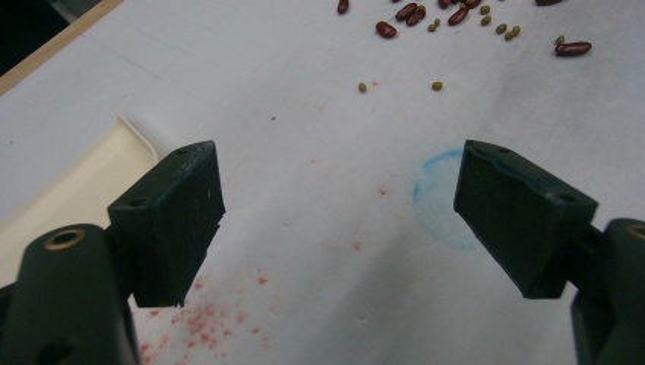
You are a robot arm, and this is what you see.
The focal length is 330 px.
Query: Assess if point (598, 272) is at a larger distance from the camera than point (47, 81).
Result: No.
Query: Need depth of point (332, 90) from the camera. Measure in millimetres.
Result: 198
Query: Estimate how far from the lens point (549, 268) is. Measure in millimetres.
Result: 76
